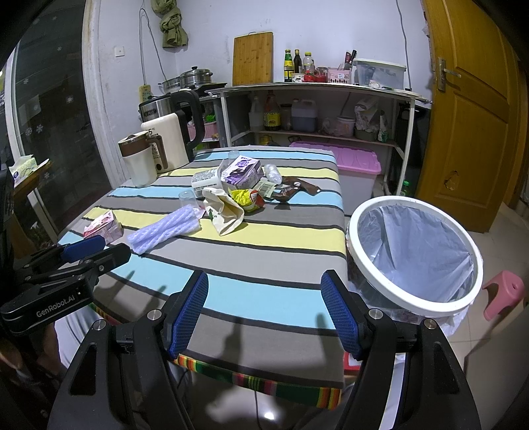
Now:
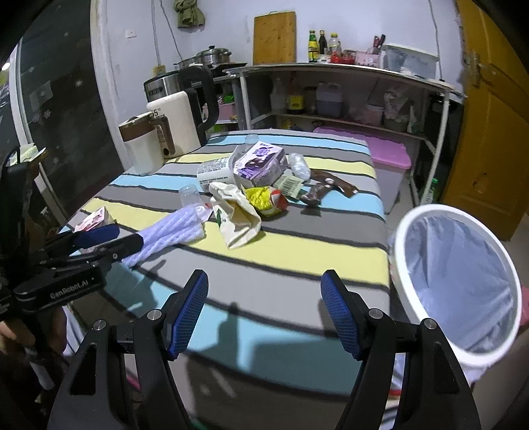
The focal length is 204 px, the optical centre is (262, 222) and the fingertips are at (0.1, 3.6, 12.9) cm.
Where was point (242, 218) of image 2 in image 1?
[229, 212]
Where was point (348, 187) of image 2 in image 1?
[312, 187]
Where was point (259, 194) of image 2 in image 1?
[241, 194]
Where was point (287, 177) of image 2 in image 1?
[263, 182]
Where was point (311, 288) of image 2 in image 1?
[285, 257]
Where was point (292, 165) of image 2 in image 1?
[267, 174]
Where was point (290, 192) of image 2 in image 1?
[265, 193]
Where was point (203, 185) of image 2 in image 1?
[197, 191]
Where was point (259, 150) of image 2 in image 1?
[240, 162]
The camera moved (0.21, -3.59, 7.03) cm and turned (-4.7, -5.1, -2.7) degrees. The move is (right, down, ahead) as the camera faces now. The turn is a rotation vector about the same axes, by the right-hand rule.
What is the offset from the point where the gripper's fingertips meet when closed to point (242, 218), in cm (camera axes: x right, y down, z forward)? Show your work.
Match in image 1: (229, 212)
Lens distortion: small
Corrected for the turn = (229, 212) rotated by (4.7, 5.1, 2.7) degrees = (248, 194)
Shift in y = 194 - 218 = -24 px
Pixels from centre = 194 - 222 = -28 px
Depth = (focal length * move down - pixels from centre * move ahead) / shift = (204 * (-3.59) - (-28) * 7.03) / (-24) = (-732.36 - (-196.84)) / (-24) = -535.52 / (-24) = 22.3 cm
Right of the camera = (x - centre x) * depth / focal length = (242 - 262) * 22.3 / 204 = -2.2 cm
Down from the camera = (y - centre y) * depth / focal length = (218 - 222) * 22.3 / 204 = -0.4 cm
Offset = (right, down, depth) - fingertips = (-2.2, -0.4, 22.3) - (0.1, 3.6, 12.9) = (-2.3, -4.0, 9.4) cm
If I closed now, would that point be between the fingertips? no
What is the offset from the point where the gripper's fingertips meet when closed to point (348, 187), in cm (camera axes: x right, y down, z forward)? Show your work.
Match in image 1: (312, 187)
Lens distortion: too large to triangulate
Depth by eye: about 27.2 cm
Right of the camera: about 12.3 cm
Down from the camera: about -5.1 cm
Offset = (right, down, depth) - fingertips = (12.3, -5.1, 27.2) - (0.1, 3.6, 12.9) = (12.2, -8.7, 14.3) cm
If I closed now, would that point be between the fingertips? no
